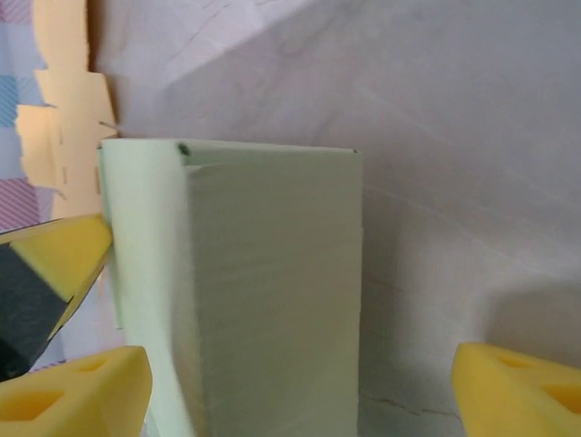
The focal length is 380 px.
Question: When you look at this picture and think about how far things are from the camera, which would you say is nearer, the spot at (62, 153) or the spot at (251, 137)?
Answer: spot at (251, 137)

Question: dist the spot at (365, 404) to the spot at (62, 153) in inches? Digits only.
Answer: 16.8

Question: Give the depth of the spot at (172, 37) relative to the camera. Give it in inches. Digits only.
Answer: 7.8

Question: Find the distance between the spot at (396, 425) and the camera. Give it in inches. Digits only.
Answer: 4.8

